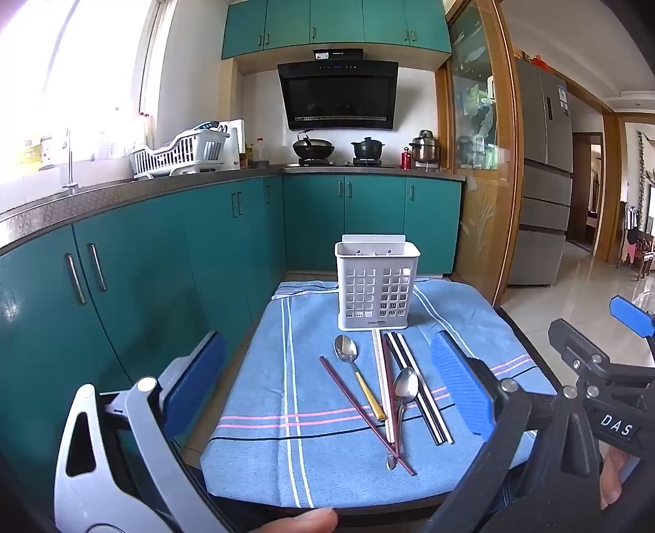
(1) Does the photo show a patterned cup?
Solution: no
(2) At which pixel can you see the blue striped cloth, and how far away, in millimetres?
Solution: (319, 443), 247 millimeters
(3) Depth reading at the silver spoon at (403, 394)? Answer in millimetres. Leave out the unit.
Solution: 307
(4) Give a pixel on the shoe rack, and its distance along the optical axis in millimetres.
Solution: not in view
(5) Point to a white chopstick.
Solution: (383, 381)
(6) Tell me the distance between the dish rack at (180, 154) and the surface at (310, 361). Answer in millimetres. Leave out the unit.
Solution: 881
